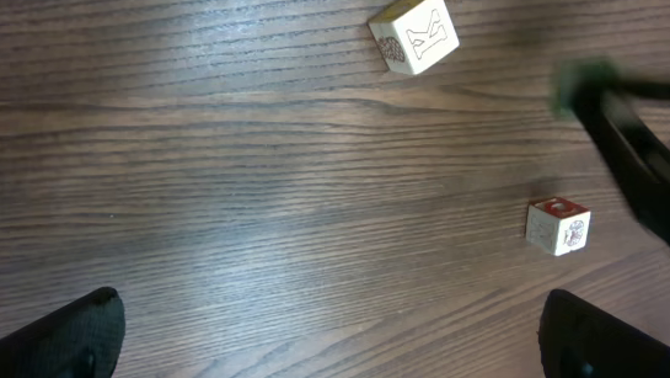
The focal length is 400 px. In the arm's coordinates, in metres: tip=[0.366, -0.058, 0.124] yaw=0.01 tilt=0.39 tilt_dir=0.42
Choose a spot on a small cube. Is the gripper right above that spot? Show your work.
Small cube: pixel (558, 218)
Where the gripper would land: (237, 162)
Error right in the image ≈ 0.216 m
Error up in the image ≈ -0.055 m
Image right, in the arm's axes = (cos(yaw), sin(yaw)) = (cos(0.01), sin(0.01)) = (1.000, 0.010)
Image up, in the arm's axes = (-sin(yaw), cos(yaw)) = (-0.010, 1.000)
Move = error right × image right + error up × image up = 0.216 × (1.000, 0.010) + (-0.055) × (-0.010, 1.000) = (0.217, -0.053) m
New position = tip + move = (0.366, -0.058) + (0.217, -0.053) = (0.583, -0.111) m
Length of the move = √(0.217² + (-0.053)²) = 0.223 m
Lined up (within 0.02 m)? 0.223 ≥ 0.02, so no
